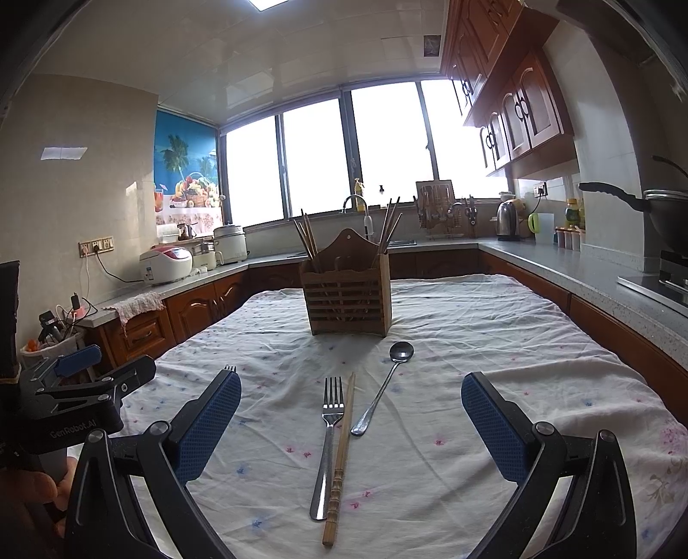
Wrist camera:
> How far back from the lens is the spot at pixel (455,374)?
It's 0.30 metres away.
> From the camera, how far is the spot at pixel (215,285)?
I'd say 1.36 metres.
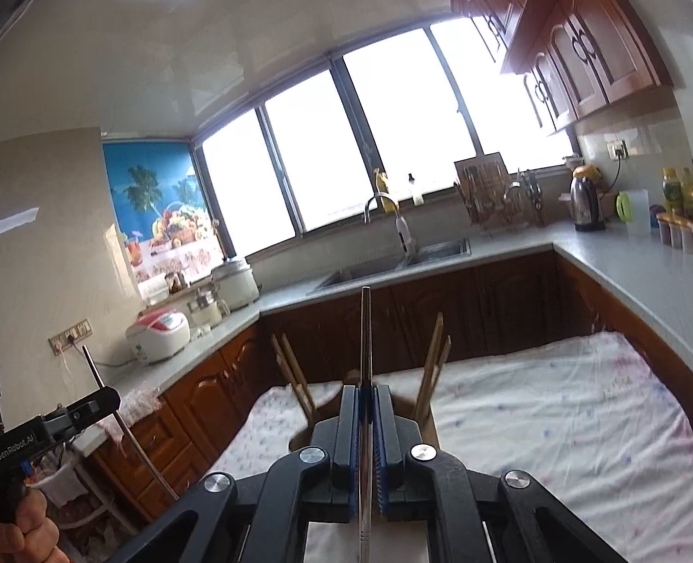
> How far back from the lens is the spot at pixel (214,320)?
It's 1.59 metres away.
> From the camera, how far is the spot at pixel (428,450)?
I'd say 0.08 metres.
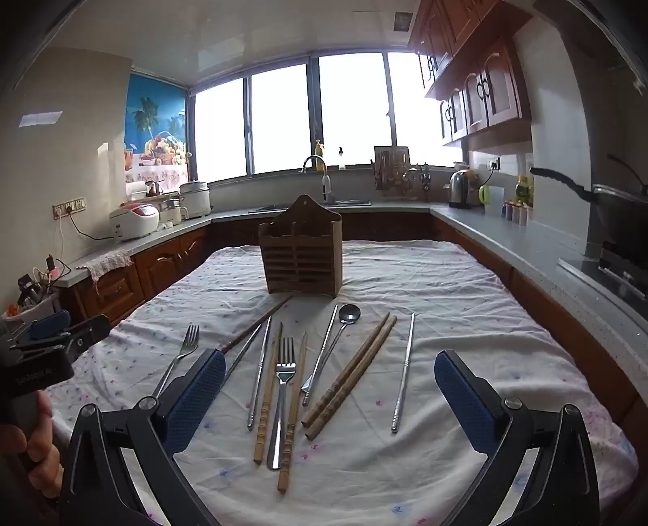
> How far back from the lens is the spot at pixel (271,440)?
It's 0.19 metres away.
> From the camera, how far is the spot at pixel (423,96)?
I'd say 1.51 metres.
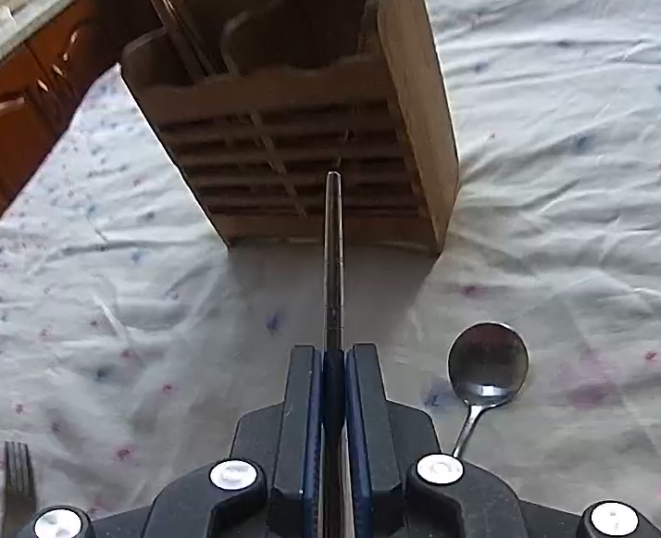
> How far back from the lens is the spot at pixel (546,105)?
It's 0.35 metres away.
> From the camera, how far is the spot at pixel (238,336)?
I'd say 0.30 metres.
